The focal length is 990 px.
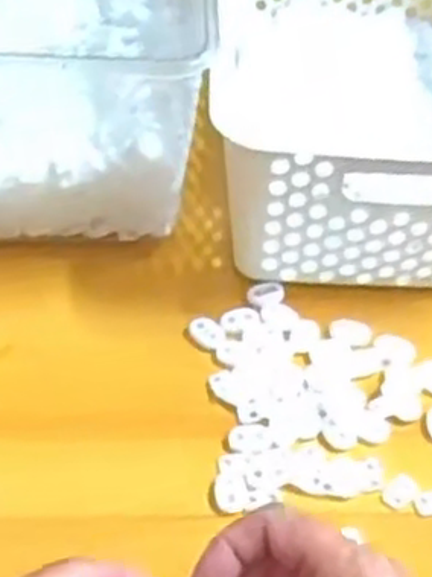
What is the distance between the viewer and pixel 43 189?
1.832ft

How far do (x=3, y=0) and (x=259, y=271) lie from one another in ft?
0.96

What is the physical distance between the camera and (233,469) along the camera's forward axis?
497 millimetres

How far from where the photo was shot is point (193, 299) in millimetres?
581

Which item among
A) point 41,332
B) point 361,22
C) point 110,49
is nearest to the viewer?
point 41,332

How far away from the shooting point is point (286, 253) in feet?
1.85

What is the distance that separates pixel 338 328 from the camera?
56.1 centimetres

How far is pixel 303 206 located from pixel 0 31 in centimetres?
28.3

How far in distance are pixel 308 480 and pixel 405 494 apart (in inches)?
1.96

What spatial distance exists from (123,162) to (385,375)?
182 mm

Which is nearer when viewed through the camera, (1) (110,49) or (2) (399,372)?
(2) (399,372)

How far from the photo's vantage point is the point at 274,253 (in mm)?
566

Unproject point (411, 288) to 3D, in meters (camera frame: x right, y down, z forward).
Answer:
(0.116, 0.000, 0.586)

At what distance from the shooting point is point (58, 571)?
0.36 m

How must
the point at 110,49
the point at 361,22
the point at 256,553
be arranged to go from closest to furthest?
the point at 256,553 < the point at 110,49 < the point at 361,22

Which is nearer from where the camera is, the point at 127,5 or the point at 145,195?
the point at 145,195

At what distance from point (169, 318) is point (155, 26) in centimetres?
22.2

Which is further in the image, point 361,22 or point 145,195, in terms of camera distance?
point 361,22

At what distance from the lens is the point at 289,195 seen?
53.1 cm

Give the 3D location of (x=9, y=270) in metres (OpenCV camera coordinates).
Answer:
(-0.119, -0.010, 0.590)

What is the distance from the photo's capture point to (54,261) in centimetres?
60.1

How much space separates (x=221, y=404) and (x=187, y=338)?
0.164 feet

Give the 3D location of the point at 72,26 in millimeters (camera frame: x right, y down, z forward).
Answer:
(-95, -173, 700)
